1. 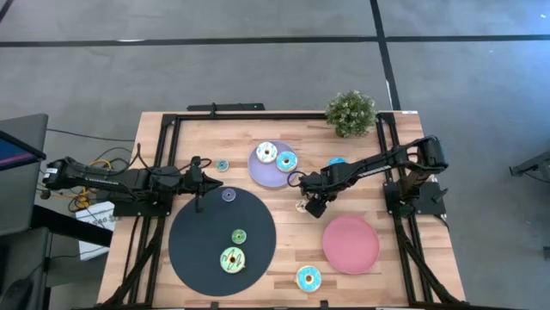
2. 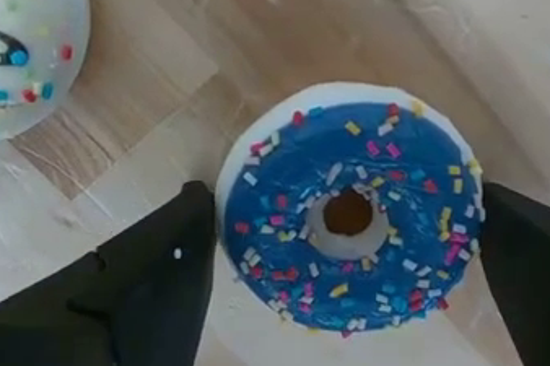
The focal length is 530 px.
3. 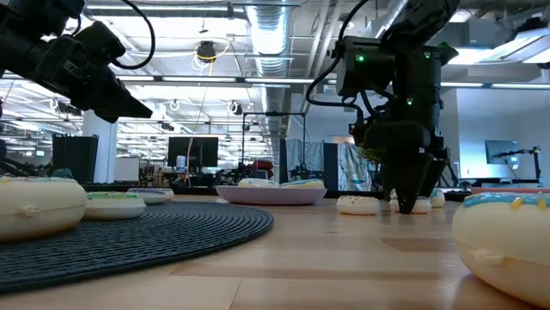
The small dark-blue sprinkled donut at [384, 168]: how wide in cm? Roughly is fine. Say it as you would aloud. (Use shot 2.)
four centimetres

